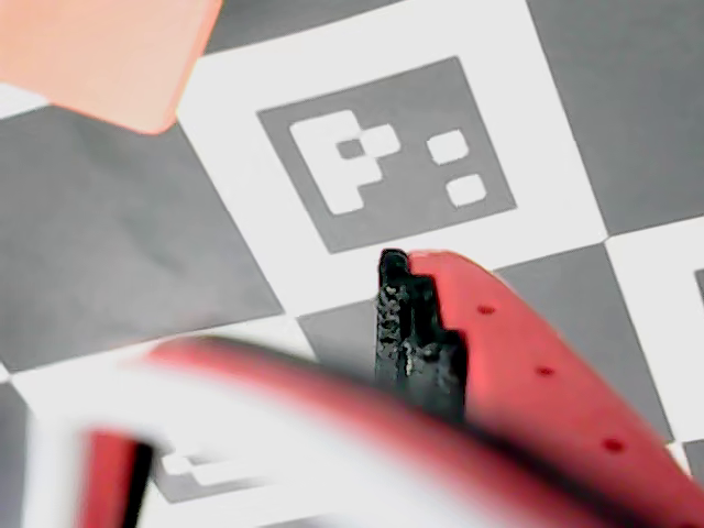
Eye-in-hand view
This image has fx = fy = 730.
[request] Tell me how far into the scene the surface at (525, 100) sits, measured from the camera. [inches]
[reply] approximately 7.8 in
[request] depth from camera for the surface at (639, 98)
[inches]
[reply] approximately 7.7 in
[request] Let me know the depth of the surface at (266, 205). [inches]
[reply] approximately 8.7 in
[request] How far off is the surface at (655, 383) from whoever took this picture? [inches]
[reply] approximately 10.2 in
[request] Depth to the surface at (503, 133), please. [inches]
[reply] approximately 8.1 in
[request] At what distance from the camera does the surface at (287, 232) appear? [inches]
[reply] approximately 8.9 in
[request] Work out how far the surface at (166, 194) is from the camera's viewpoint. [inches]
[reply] approximately 8.6 in
